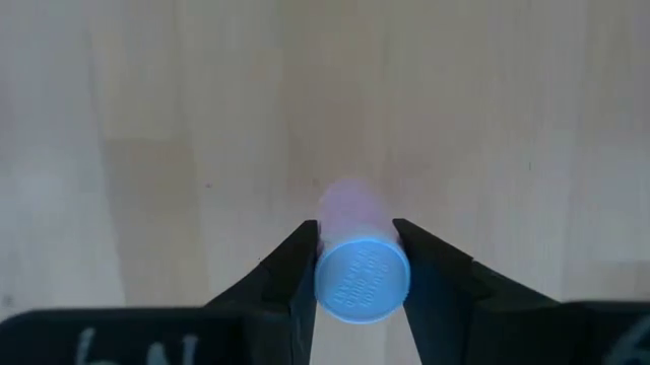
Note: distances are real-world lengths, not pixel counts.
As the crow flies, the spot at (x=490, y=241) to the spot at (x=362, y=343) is 89 millimeters.
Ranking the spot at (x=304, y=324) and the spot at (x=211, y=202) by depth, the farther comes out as the spot at (x=211, y=202).
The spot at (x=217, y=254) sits 176 millimeters from the camera.
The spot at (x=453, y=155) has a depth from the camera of 163 millimeters.
